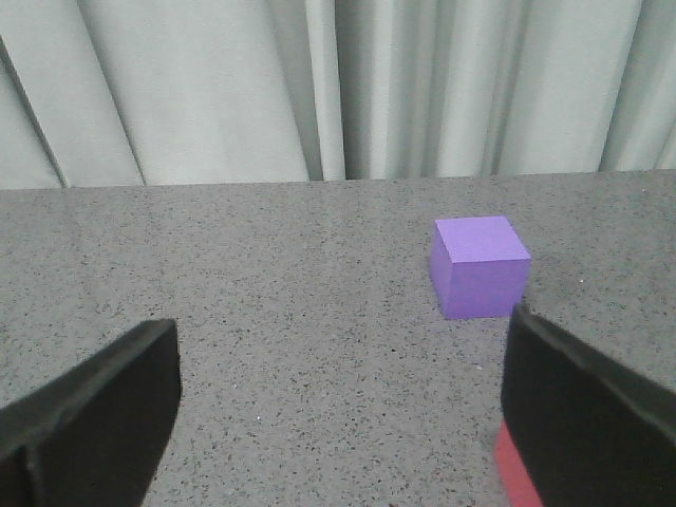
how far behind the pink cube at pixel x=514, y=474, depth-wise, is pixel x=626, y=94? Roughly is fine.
12 inches
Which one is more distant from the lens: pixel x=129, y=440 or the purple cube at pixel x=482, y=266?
The purple cube at pixel x=482, y=266
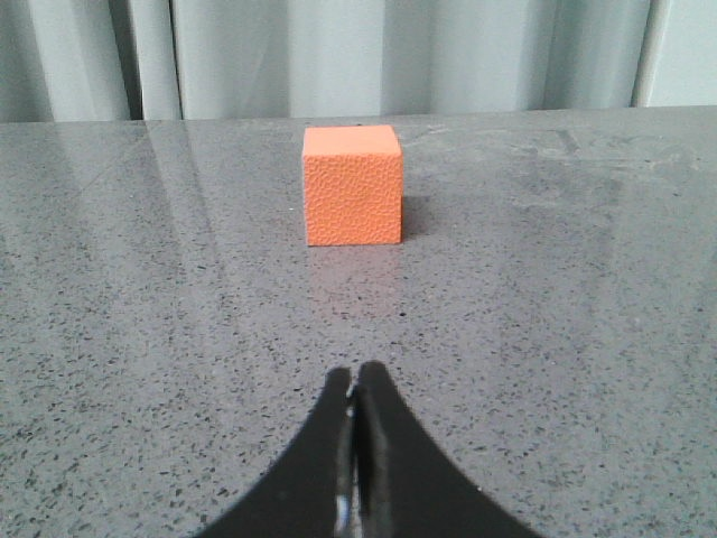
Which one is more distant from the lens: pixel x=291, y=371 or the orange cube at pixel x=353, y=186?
The orange cube at pixel x=353, y=186
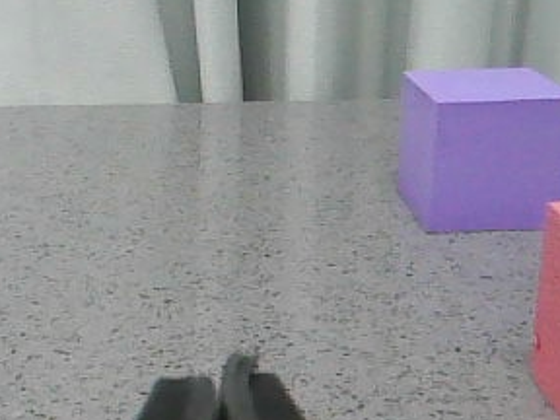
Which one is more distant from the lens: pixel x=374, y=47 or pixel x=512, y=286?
Pixel x=374, y=47
